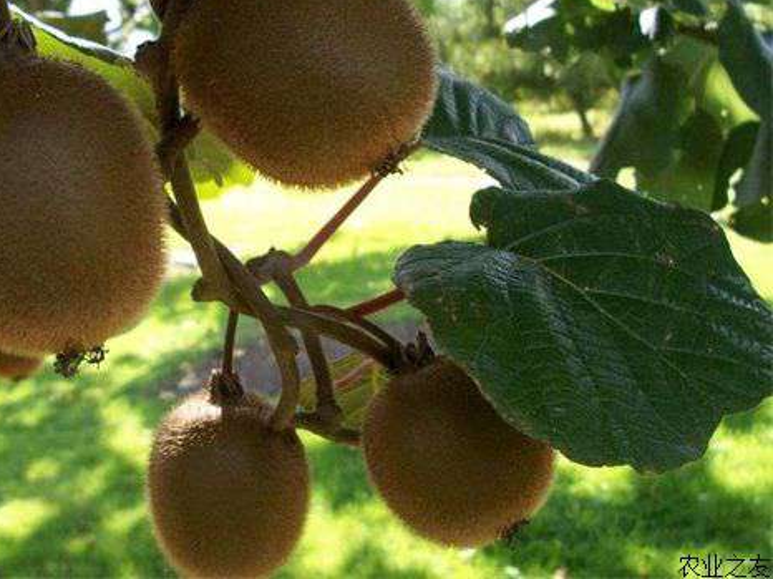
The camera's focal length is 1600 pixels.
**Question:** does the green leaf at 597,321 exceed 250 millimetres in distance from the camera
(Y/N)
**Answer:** Y

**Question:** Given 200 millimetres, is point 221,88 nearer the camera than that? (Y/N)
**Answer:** N

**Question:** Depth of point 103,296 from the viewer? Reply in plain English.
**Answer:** The camera depth at point 103,296 is 347 millimetres.

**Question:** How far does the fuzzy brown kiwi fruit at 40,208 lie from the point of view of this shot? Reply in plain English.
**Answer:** The fuzzy brown kiwi fruit at 40,208 lies at roughly 338 millimetres from the camera.

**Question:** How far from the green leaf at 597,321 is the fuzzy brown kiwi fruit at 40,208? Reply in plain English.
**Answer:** The Euclidean distance from the fuzzy brown kiwi fruit at 40,208 to the green leaf at 597,321 measures 130 millimetres.

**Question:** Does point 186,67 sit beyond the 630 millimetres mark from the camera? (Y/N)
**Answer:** N

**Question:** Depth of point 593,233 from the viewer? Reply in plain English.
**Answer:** From the viewpoint of this photo, point 593,233 is 378 millimetres away.

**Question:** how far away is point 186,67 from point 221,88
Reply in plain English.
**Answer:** The distance from point 221,88 to point 186,67 is 11 millimetres.

